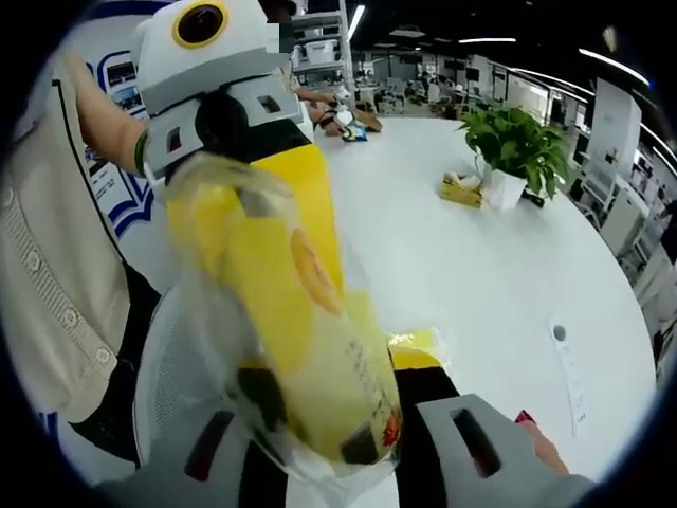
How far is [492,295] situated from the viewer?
37.3 cm

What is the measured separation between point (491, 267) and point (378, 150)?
735mm

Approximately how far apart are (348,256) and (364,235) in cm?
7.8

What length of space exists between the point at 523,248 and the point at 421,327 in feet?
1.25

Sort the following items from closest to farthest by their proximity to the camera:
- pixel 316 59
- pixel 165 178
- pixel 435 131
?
1. pixel 165 178
2. pixel 435 131
3. pixel 316 59

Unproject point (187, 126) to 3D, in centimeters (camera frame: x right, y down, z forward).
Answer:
(-6.8, -5.5, 7.0)

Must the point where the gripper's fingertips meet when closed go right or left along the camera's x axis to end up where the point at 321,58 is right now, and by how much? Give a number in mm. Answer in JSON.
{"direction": "left", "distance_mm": 192}

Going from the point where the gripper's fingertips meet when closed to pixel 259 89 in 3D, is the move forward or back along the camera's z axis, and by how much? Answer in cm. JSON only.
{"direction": "back", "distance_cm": 4.2}

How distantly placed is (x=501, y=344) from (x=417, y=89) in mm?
6072

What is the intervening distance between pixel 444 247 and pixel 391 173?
1.304 feet

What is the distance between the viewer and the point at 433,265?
1.476 ft

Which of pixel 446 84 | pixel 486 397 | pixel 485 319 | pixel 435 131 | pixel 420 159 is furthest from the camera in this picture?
pixel 446 84

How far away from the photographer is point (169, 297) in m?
0.26

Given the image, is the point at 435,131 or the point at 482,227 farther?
the point at 435,131

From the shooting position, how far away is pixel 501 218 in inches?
20.96

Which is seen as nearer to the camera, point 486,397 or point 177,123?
point 177,123

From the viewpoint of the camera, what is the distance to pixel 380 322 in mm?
374

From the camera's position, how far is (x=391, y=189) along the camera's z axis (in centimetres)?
67.8

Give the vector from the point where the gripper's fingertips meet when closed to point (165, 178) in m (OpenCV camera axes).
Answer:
(-0.079, -0.083, -0.065)

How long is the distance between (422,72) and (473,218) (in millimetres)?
5787

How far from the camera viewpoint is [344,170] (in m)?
0.81

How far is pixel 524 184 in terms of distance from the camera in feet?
1.56

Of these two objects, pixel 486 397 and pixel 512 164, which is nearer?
pixel 486 397

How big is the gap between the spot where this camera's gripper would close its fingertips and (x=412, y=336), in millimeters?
219

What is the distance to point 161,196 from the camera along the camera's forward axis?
0.07 metres

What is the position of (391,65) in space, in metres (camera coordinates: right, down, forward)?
(1.276, -4.563, 3.969)

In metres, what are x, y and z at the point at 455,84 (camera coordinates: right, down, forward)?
(2.820, -4.066, 3.766)
